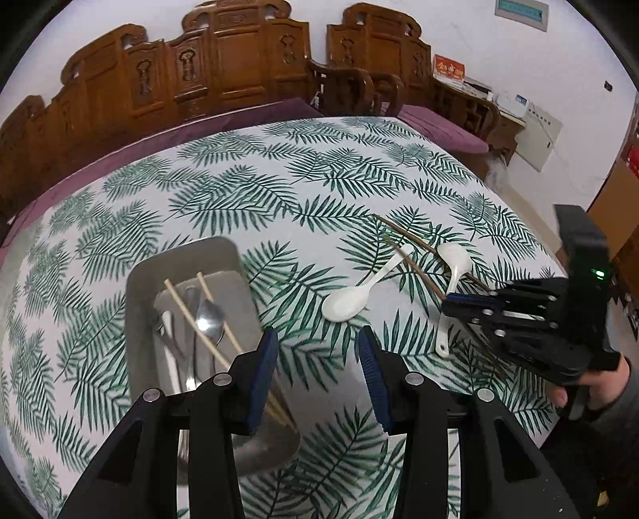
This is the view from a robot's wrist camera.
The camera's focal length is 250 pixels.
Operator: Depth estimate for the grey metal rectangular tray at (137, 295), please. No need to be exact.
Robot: Approx. 0.20 m
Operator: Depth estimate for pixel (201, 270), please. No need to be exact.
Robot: Approx. 0.25 m
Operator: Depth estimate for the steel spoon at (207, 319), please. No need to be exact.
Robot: Approx. 0.22 m
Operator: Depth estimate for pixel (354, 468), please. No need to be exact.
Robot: Approx. 0.16 m
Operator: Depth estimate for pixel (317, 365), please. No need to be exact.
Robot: Approx. 0.21 m
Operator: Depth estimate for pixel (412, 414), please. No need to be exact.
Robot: Approx. 0.07 m
